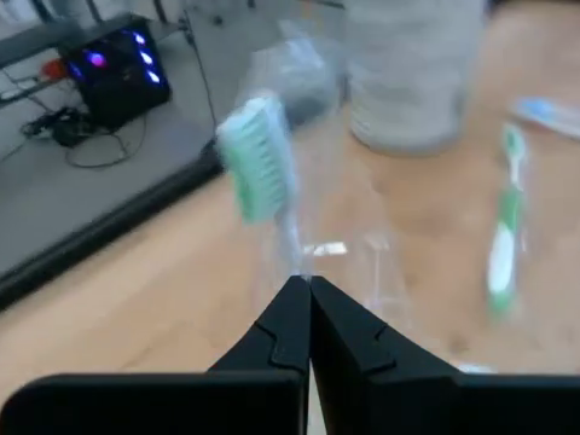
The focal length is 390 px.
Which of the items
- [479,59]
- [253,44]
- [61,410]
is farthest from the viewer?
[253,44]

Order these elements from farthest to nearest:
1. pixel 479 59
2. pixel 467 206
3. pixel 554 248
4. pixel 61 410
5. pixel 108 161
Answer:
pixel 108 161 > pixel 479 59 > pixel 467 206 > pixel 554 248 > pixel 61 410

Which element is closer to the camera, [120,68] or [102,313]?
[102,313]

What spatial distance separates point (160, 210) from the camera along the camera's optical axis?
1.152ft

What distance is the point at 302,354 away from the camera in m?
0.064

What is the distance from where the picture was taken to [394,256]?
0.284 meters

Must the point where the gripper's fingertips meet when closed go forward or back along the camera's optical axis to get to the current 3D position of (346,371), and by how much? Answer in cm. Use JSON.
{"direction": "back", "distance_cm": 4.1}

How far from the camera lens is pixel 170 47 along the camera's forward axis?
2961mm

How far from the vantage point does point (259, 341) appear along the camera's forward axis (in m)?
0.068

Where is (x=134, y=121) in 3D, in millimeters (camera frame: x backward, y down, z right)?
(-2233, -560, -907)

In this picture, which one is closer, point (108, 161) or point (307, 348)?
point (307, 348)

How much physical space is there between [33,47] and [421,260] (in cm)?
236.5

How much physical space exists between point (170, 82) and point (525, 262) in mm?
2599

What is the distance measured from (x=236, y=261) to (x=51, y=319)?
14.6cm

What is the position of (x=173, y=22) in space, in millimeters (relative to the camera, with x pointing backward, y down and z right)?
(-2982, -1511, -907)

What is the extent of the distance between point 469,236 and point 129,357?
25.1 centimetres

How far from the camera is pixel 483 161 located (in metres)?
0.343

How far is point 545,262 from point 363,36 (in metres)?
0.209

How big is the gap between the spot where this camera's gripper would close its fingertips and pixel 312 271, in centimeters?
17.5

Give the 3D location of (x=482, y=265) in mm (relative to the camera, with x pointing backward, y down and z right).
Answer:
(-270, 32, 129)

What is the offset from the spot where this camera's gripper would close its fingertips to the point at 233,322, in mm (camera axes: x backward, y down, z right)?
(-153, 51, -42)

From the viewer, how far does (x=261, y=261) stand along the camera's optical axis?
29.7 centimetres

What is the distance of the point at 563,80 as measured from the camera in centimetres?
41.3

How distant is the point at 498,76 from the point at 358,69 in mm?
197

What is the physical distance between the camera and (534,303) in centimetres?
24.5

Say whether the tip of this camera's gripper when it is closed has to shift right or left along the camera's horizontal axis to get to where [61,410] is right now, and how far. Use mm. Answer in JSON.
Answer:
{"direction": "left", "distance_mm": 25}

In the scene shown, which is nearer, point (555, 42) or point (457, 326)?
point (457, 326)
